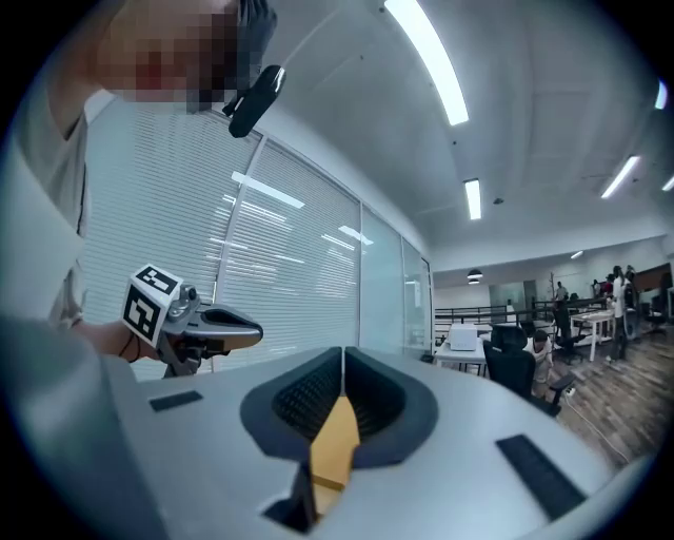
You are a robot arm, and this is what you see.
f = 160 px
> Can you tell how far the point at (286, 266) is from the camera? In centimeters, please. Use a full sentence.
The distance from the camera to the point at (286, 266) is 95.4 cm.
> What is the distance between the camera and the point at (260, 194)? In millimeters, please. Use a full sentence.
The distance between the lens and the point at (260, 194) is 866 mm.
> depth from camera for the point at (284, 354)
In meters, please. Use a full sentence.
The camera is separated from the point at (284, 354) by 0.849 m.
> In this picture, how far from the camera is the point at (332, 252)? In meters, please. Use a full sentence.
Seen from the camera, the point at (332, 252) lies at a depth of 1.261 m.
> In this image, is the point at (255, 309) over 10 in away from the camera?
yes
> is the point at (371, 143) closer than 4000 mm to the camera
yes
